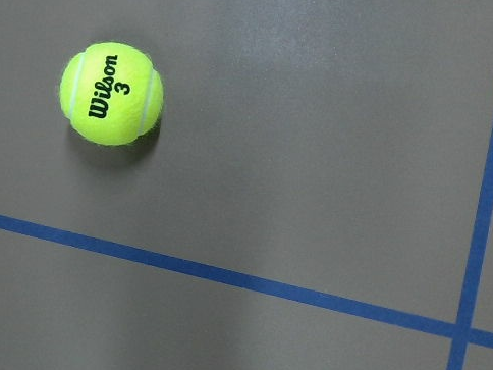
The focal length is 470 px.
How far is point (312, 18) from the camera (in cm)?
34.8
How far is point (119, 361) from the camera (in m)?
0.338
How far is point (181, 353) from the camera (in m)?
0.335
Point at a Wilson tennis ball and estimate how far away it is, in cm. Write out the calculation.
Pixel: (112, 89)
Opposite edges: (84, 51), (138, 135)
Apparent size = sqrt((138 - 84)^2 + (135 - 51)^2) = 100 px
Physical size ≈ 6.4 cm
Distance from the camera = focal length * physical size / apparent size = 470 * 6.4 / 100 = 30.1 cm
